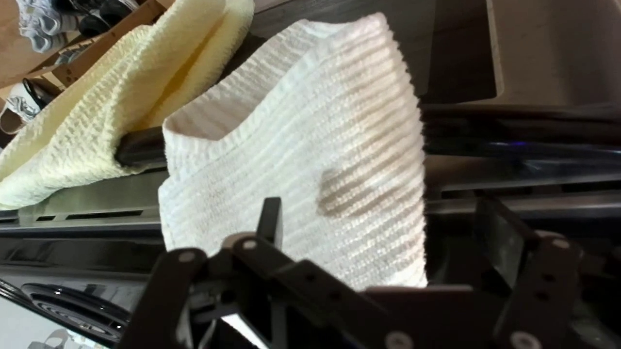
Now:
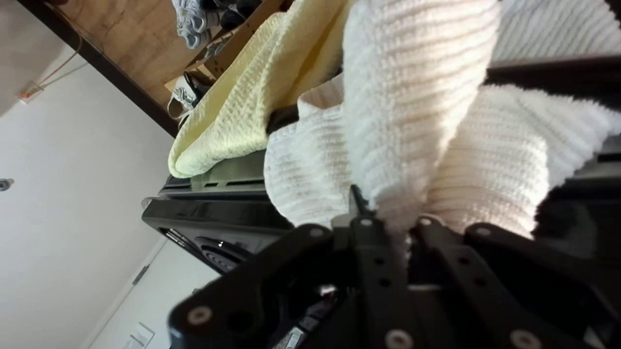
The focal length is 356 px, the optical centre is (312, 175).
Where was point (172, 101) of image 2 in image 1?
[6, 112]
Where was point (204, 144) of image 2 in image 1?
[34, 169]
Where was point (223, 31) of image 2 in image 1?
[82, 37]
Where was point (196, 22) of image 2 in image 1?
[47, 22]
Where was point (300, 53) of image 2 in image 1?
[164, 71]
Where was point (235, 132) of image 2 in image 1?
[74, 156]
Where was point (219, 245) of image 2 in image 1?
[56, 293]
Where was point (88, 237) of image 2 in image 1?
out of view
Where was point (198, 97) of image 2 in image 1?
[40, 109]
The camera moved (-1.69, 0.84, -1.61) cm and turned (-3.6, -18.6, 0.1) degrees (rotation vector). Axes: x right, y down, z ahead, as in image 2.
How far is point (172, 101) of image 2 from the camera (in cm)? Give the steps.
Match in image 1: (6, 112)
Lens distortion: small
Without the rotation = (6, 112) rotated by (3.6, 18.6, -0.1) degrees = (165, 103)
Disparity in x = 165 - 172 = -7 px, too small to triangulate
Depth by eye ≈ 119.1 cm
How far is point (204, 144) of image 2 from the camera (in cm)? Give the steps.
Match in image 1: (34, 169)
Lens distortion: small
Without the rotation = (34, 169) rotated by (3.6, 18.6, -0.1) degrees = (186, 150)
Disparity in x = 186 - 204 = -18 px
Pixels from centre = 186 - 312 = -126 px
Depth = (focal length * move right - pixels from centre * move ahead) / disparity = (356 * (-1.69) - (-126) * (-1.61)) / (-18) = (-601.64 - 202.86) / (-18) = -804.5 / (-18) = 44.7 cm
